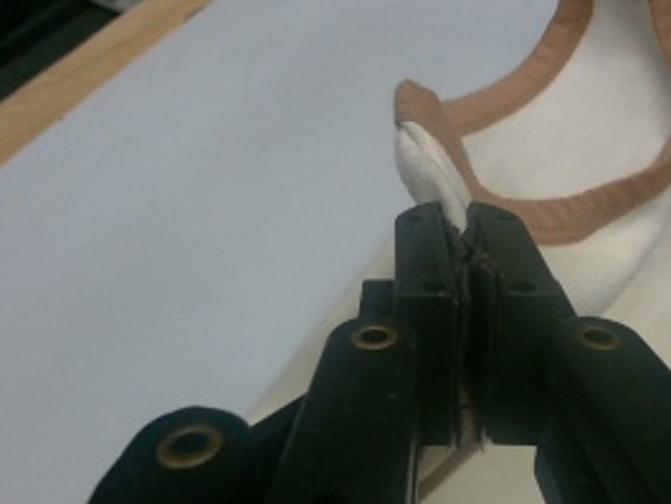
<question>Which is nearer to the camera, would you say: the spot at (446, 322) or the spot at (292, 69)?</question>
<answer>The spot at (446, 322).</answer>
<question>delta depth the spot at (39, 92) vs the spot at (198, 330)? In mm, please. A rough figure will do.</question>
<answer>Around 188 millimetres.</answer>
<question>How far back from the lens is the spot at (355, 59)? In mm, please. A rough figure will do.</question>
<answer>Around 356 millimetres.</answer>
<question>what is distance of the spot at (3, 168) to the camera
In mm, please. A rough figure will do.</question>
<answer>Around 368 millimetres.</answer>
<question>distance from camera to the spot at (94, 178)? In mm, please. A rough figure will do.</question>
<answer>Around 341 millimetres.</answer>
